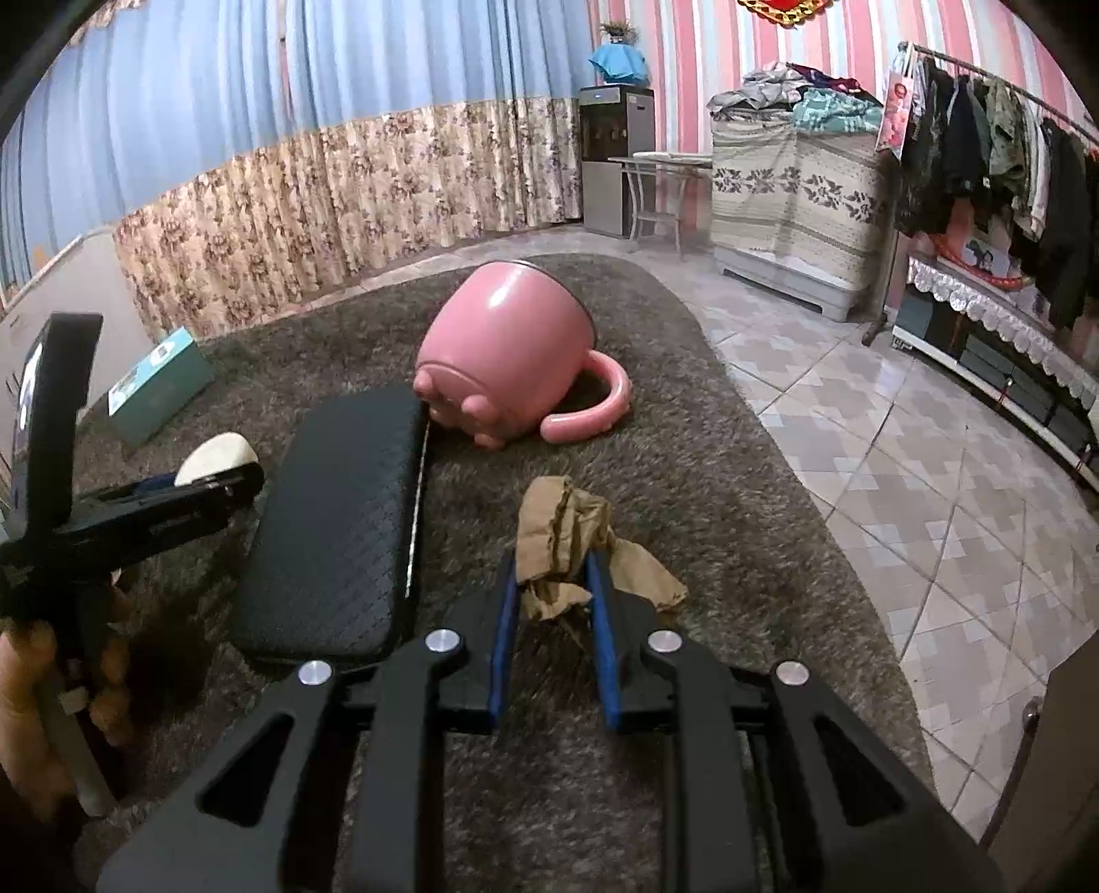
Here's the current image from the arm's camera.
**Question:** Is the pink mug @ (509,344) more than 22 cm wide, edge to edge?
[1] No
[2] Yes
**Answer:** 1

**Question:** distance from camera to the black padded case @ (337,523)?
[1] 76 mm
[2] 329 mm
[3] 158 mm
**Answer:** 3

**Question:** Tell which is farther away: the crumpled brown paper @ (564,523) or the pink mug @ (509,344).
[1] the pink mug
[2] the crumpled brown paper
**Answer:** 1

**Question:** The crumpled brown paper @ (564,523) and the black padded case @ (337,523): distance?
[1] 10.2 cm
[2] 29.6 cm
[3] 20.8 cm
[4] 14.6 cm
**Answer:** 1

